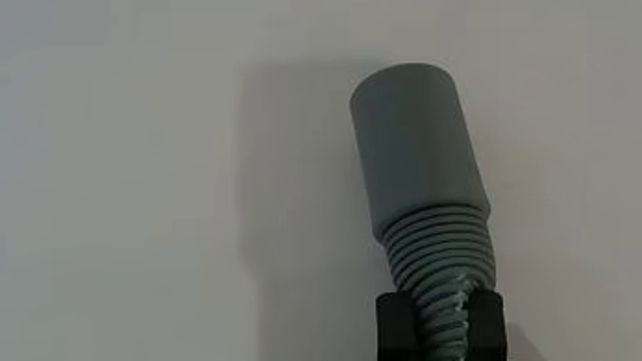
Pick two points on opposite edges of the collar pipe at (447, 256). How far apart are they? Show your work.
Actual span ≈ 2.5 cm
Opposite edges: (390, 268), (492, 247)
Span in pixels = √((492 - 390)² + (268 - 247)²) = 104 px
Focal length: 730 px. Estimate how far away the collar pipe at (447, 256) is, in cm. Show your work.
Depth = focal length × actual span / span in pixels = 730 × 2.5 / 104 = 17.5 cm
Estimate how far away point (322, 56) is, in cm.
22.1
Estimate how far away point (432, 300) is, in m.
0.17
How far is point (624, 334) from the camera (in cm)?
19.2
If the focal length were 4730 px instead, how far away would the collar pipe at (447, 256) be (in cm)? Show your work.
Depth = focal length × actual span / span in pixels = 4730 × 2.5 / 104 = 113.7 cm
